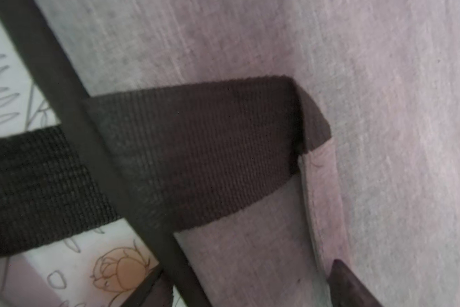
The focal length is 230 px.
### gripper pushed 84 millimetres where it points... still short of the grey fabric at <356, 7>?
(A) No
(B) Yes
A

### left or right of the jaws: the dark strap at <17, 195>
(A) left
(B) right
A

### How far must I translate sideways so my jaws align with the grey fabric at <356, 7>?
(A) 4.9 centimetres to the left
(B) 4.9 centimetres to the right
B

